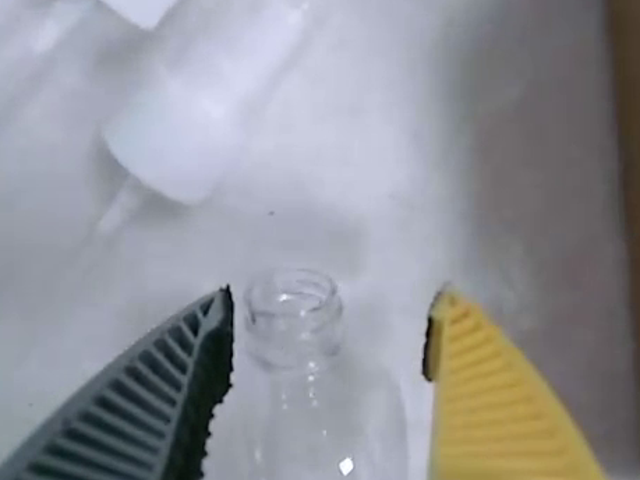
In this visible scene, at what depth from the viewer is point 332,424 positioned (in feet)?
0.545

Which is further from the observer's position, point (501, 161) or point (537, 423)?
point (501, 161)

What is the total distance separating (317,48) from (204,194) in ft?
0.132

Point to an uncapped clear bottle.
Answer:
[317, 438]

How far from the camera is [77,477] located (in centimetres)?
8.3

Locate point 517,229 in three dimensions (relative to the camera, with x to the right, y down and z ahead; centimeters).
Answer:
(4.4, -0.2, 14.4)

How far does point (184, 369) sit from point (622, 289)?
103 mm

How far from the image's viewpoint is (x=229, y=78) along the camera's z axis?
127 millimetres

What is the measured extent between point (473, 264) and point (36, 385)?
0.369 ft

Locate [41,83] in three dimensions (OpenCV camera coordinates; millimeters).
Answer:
(-58, -33, 128)

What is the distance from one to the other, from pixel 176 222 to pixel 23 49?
48 millimetres

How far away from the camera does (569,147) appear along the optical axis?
13.6 centimetres

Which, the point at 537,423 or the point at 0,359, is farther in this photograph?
the point at 0,359

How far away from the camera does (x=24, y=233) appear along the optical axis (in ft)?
0.464

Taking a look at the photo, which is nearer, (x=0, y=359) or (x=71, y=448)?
(x=71, y=448)

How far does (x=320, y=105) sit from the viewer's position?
0.131m

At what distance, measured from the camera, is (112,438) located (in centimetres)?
9.0

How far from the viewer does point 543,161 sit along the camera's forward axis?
0.138 meters
